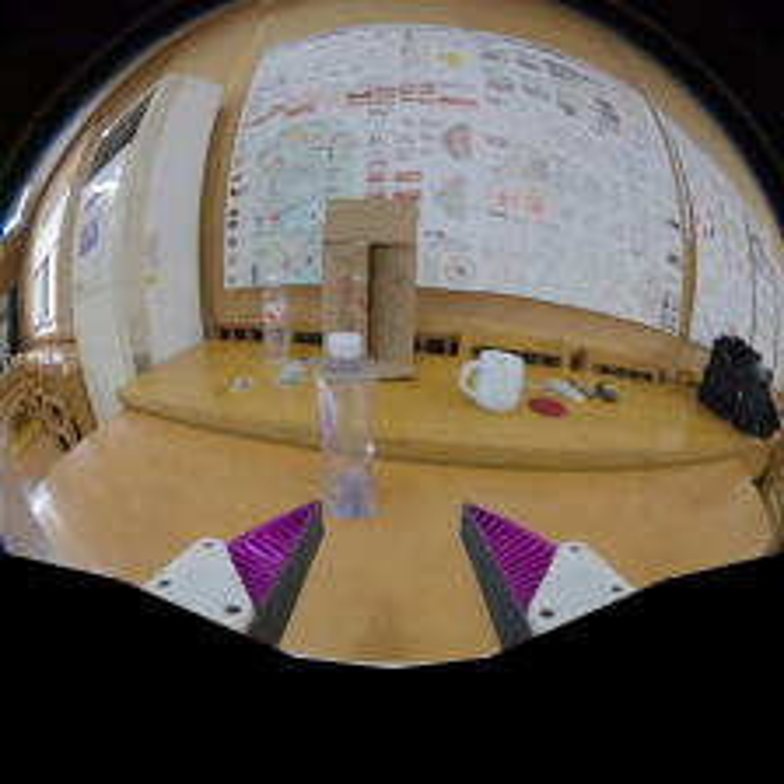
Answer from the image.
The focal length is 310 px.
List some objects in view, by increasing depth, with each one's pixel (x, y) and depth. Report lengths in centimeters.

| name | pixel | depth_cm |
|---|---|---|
| clear plastic bottle | [344, 383] | 29.5 |
| white mug | [498, 372] | 52.2 |
| red coaster | [547, 407] | 58.1 |
| cardboard box | [369, 253] | 64.8 |
| clear plastic bottle | [274, 316] | 70.0 |
| wooden chair | [596, 362] | 82.5 |
| wooden chair | [547, 351] | 84.8 |

